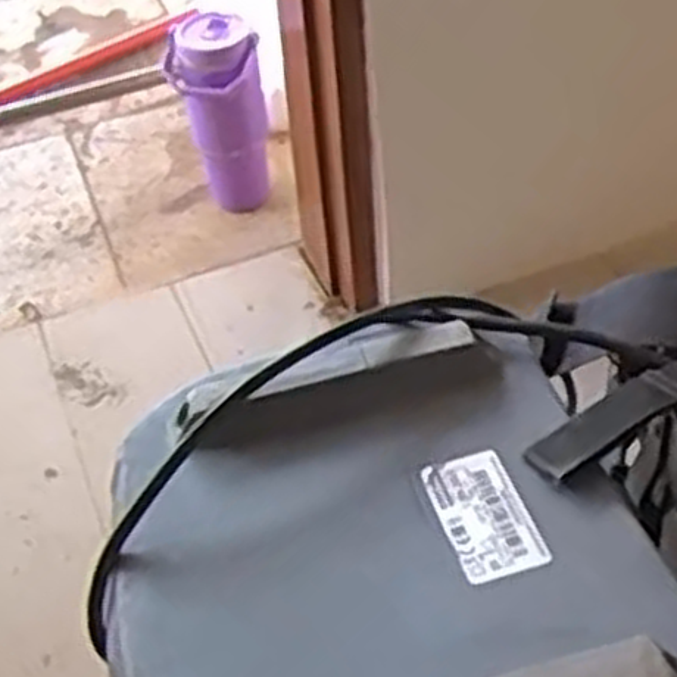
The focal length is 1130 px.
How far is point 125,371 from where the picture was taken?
1.185 metres

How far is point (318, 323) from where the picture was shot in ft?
3.975

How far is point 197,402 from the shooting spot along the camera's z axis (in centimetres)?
47.1

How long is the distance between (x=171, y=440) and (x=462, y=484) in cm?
12.2

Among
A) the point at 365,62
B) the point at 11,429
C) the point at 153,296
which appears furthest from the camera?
the point at 153,296

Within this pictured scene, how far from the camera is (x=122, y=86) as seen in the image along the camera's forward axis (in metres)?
1.444

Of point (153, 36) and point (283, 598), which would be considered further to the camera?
point (153, 36)

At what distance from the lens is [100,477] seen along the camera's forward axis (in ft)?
3.588

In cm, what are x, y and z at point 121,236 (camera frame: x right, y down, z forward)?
(-25.8, -12.2, 133.9)

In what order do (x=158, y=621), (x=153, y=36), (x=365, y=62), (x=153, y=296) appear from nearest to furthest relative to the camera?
(x=158, y=621) < (x=365, y=62) < (x=153, y=296) < (x=153, y=36)

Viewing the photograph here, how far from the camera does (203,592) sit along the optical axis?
16.11 inches

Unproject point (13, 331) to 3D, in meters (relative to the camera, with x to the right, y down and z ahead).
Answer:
(-0.350, -0.008, 1.225)

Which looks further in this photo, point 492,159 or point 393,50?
point 492,159

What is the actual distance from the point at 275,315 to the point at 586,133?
432mm

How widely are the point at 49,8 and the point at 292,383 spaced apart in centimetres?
141.1

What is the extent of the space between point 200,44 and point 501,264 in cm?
42.7

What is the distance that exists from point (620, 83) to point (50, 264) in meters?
0.705

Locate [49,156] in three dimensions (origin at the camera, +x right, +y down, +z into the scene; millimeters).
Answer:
(-380, -239, 1473)

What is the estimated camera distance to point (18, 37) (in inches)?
64.99

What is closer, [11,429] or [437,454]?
[437,454]

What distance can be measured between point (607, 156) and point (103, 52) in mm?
727

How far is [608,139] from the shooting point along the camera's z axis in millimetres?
1352

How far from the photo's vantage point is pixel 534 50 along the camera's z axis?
3.974ft
